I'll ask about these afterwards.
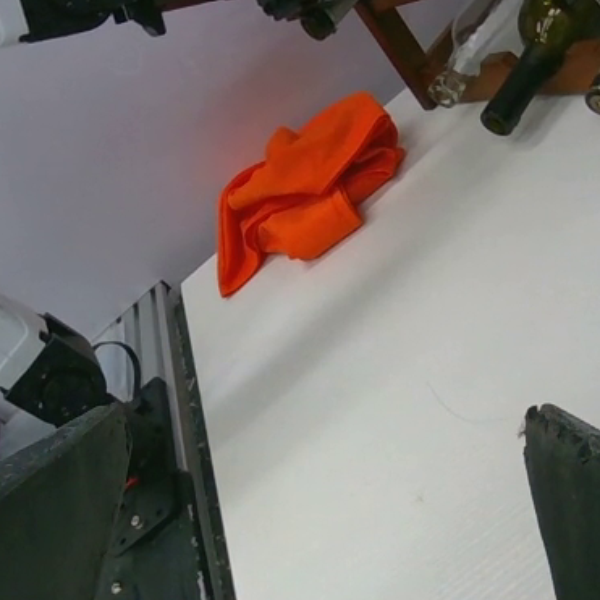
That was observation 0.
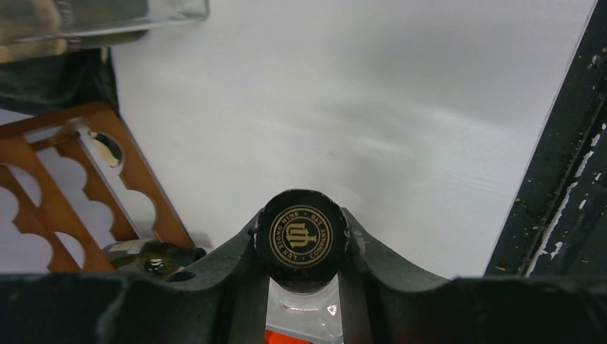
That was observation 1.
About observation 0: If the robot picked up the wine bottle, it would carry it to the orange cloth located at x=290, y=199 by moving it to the left in the frame.
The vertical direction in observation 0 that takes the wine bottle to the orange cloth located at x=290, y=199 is down.
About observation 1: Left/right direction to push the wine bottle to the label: right.
